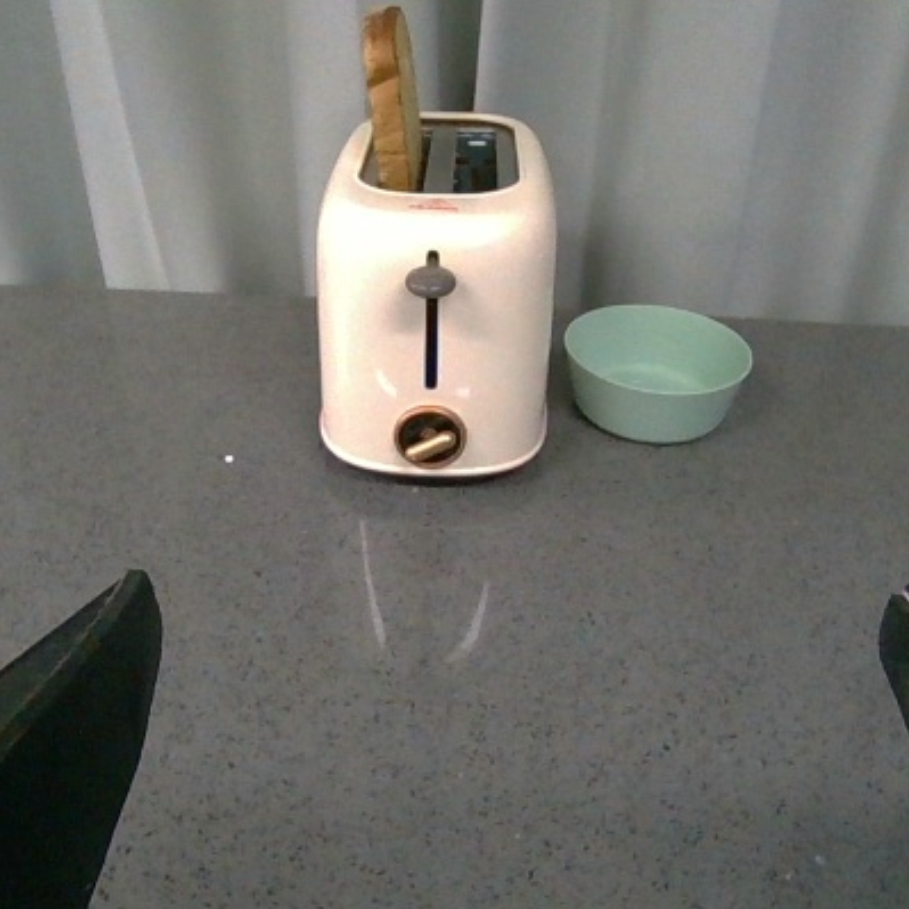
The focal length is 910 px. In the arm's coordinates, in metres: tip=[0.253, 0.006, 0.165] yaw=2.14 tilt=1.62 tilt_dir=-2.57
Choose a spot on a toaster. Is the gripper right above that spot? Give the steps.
Toaster: pixel (436, 279)
Where the gripper would land: below the picture
Offset right in the picture ≈ -0.005 m
Offset up in the picture ≈ 0.341 m
Picture right, in the arm's axes = (cos(yaw), sin(yaw)) = (cos(2.14), sin(2.14)) = (-0.539, 0.842)
Picture up, in the arm's axes = (-sin(yaw), cos(yaw)) = (-0.842, -0.539)
Move = offset right · picture right + offset up · picture up = -0.005 · (-0.539, 0.842) + 0.341 · (-0.842, -0.539) = (-0.284, -0.188) m
New position = tip + move = (0.253, 0.006) + (-0.284, -0.188) = (-0.031, -0.182) m
Distance to move = √((-0.284)² + (-0.188)²) = 0.341 m
Lined up (within 0.02 m)? 0.341 ≥ 0.02, so no
